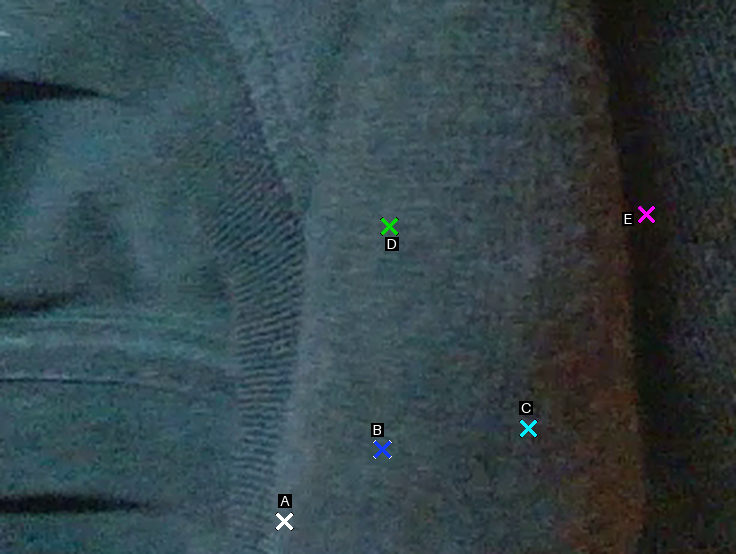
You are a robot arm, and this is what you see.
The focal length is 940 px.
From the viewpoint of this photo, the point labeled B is 7 cm away.
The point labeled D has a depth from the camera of 6 cm.
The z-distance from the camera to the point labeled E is 7 cm.
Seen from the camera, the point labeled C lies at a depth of 6 cm.
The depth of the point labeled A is 7 cm.
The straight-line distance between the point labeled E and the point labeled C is 2 cm.
